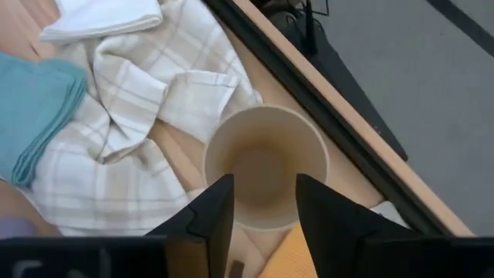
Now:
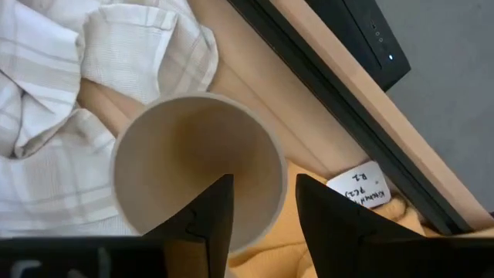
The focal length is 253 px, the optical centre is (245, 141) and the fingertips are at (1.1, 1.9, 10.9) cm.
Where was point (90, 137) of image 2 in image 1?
[151, 162]
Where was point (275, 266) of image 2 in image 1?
out of view
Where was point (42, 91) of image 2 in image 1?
[126, 122]
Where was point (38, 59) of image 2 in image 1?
[132, 99]
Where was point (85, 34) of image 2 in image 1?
[169, 87]
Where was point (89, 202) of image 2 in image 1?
[144, 210]
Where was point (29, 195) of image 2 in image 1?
[104, 195]
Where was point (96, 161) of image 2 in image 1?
[153, 181]
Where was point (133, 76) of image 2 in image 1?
[197, 119]
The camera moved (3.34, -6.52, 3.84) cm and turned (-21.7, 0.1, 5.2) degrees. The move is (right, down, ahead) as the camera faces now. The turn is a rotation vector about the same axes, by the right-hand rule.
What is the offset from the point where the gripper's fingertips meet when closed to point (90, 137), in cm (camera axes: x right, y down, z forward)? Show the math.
Match in image 1: (151, 162)
Lens distortion: small
With the camera's turn undone = (151, 162) rotated by (21.7, -0.1, -5.2) degrees = (145, 73)
Disparity in y = 73 - 137 = -64 px
Pixels from centre = 73 - 141 = -68 px
Depth = (focal length * move down - pixels from centre * move ahead) / disparity = (253 * (-6.52) - (-68) * 3.84) / (-64) = (-1649.56 - (-261.12)) / (-64) = -1388.44 / (-64) = 21.7 cm
Right of the camera = (x - centre x) * depth / focal length = (90 - 245) * 21.7 / 253 = -13.3 cm
Down from the camera = (y - centre y) * depth / focal length = (137 - 141) * 21.7 / 253 = -0.3 cm
From the fingertips = (right, down, depth) - fingertips = (-13.3, -0.3, 21.7) - (1.1, 1.9, 10.9) = (-14.4, -2.2, 10.8) cm
Would the fingertips close on that exact spot? no
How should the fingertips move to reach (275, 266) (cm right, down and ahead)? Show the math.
Match in image 1: out of view, so can't triangulate
Depth by eye ≈ 23.7 cm
Right of the camera = (x - centre x) * depth / focal length = (275 - 245) * 23.7 / 253 = 2.8 cm
Down from the camera = (y - centre y) * depth / focal length = (266 - 141) * 23.7 / 253 = 11.7 cm
From the fingertips = (right, down, depth) - fingertips = (2.8, 11.7, 23.7) - (1.1, 1.9, 10.9) = (1.7, 9.8, 12.8) cm
Would the fingertips close on that exact spot? no
